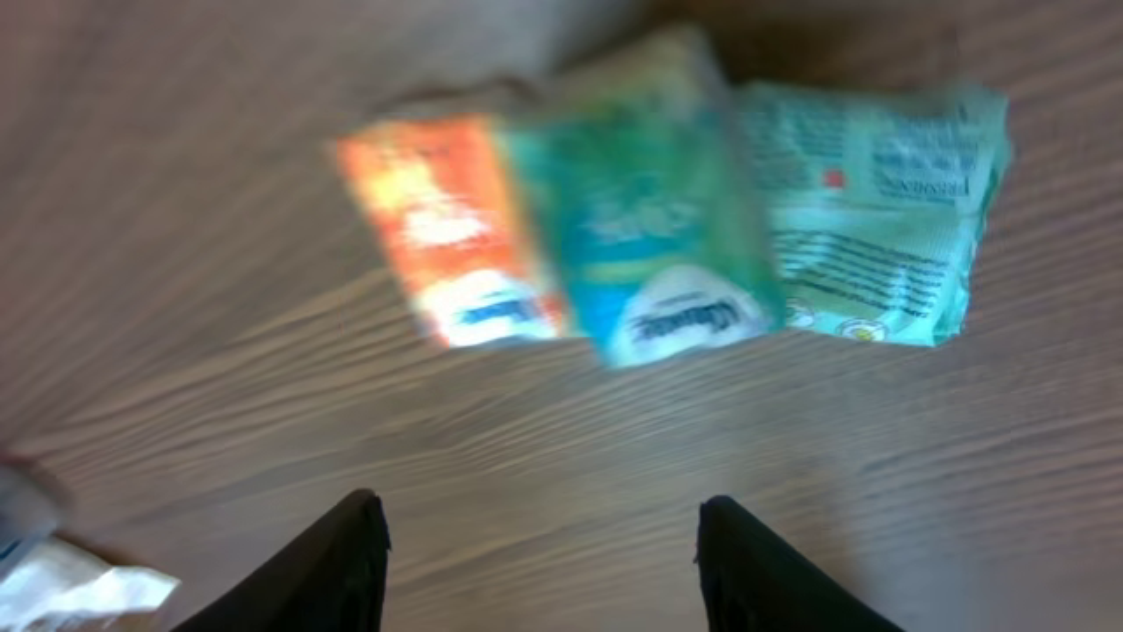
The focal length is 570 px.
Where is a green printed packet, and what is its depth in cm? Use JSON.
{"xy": [879, 201], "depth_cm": 14.1}
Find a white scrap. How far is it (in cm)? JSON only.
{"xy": [71, 588], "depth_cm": 36.0}
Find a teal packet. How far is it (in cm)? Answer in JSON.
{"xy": [650, 222], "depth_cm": 14.9}
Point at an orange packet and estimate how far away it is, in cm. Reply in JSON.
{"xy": [446, 237], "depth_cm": 16.4}
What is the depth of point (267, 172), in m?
0.195
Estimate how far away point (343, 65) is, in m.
0.171
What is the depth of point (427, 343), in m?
0.230
